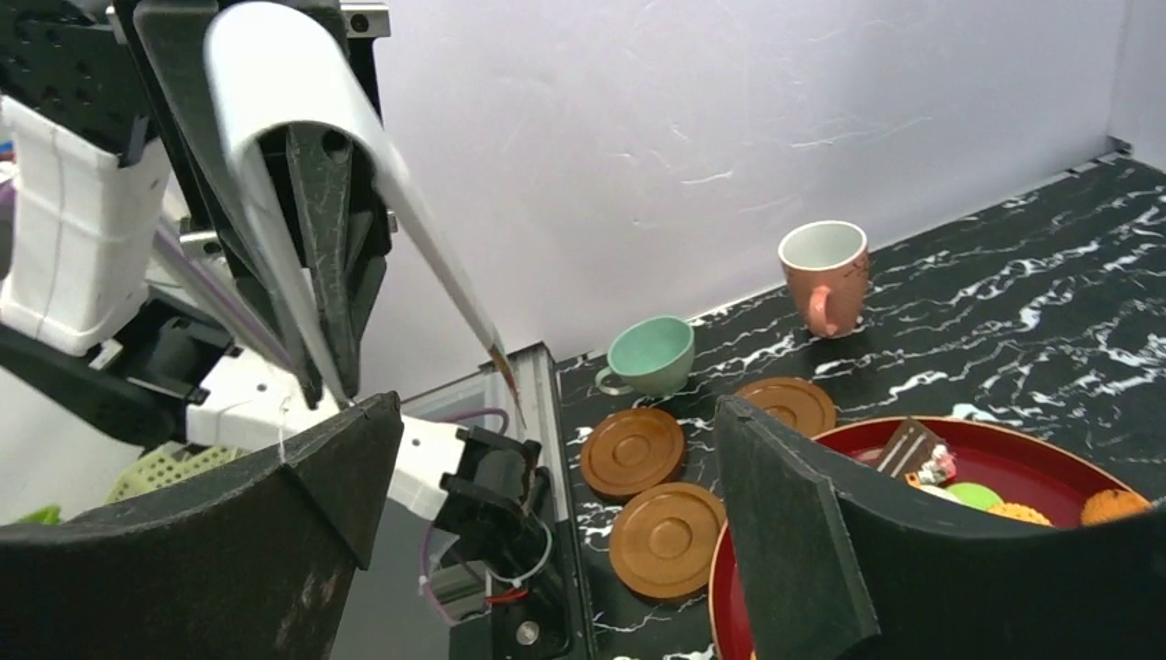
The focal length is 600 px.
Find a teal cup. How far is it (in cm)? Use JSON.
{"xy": [645, 340], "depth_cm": 66.7}
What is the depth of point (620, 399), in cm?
67.6
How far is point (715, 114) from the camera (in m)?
0.643
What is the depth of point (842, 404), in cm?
56.3
